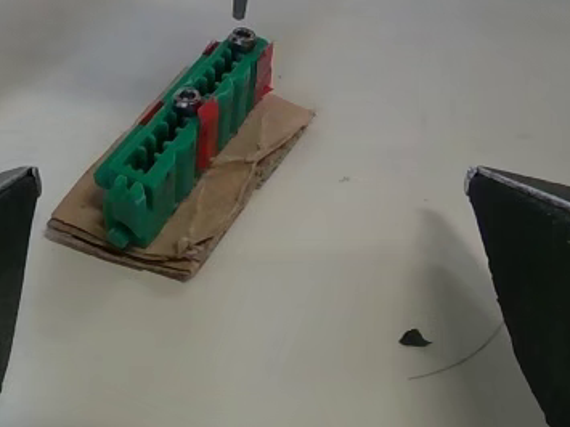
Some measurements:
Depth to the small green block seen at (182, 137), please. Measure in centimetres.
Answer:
10.1 cm.
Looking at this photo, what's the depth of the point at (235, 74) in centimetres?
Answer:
11.3 cm.
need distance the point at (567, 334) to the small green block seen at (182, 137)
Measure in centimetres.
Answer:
6.0 cm.
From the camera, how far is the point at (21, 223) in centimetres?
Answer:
9.0 cm.
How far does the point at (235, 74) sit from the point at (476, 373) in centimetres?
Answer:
6.2 cm.
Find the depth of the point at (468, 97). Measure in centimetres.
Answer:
13.9 cm.
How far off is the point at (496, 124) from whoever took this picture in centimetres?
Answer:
13.4 cm.
